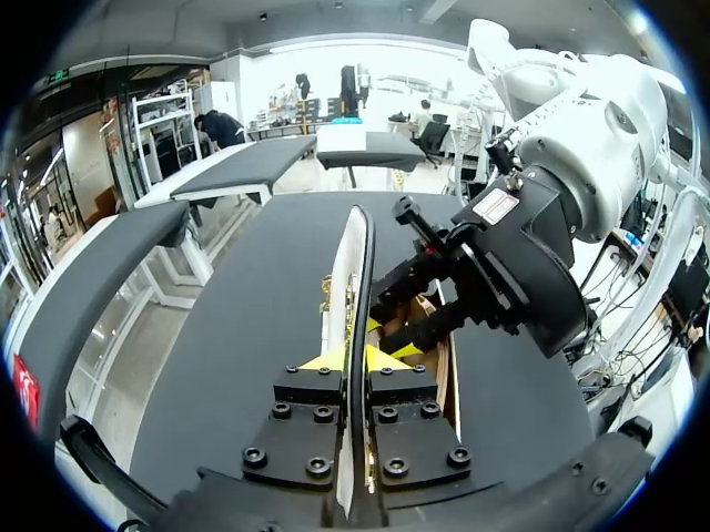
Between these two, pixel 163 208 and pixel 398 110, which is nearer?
pixel 163 208

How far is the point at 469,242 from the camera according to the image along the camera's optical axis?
0.442 ft

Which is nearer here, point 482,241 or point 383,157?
point 482,241

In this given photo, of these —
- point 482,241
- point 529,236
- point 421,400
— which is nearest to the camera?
point 421,400

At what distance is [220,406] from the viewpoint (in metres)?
0.243

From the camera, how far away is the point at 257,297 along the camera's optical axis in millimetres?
416

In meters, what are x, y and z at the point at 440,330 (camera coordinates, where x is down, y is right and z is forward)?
(0.050, 0.065, 0.164)

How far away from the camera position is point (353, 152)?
1.418 m

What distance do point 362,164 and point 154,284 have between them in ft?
5.658

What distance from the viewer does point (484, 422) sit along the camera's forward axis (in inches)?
8.68

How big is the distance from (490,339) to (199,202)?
153.0 cm

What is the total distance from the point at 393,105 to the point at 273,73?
2.899 metres

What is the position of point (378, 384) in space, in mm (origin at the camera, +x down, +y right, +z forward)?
(45, 9, 80)

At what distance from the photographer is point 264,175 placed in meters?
1.072

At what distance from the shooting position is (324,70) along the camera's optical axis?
3.750 m

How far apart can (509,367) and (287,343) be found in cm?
35.0

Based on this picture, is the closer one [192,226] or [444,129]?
[192,226]

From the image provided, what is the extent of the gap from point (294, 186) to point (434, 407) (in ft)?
11.086

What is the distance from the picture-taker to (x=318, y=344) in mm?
338

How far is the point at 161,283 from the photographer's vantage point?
1.518 metres

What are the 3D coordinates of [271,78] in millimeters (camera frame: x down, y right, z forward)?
(-4324, -1939, 3926)

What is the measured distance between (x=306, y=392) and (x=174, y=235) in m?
1.164

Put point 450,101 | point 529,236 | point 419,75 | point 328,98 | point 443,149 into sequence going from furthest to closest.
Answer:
point 443,149, point 328,98, point 450,101, point 419,75, point 529,236
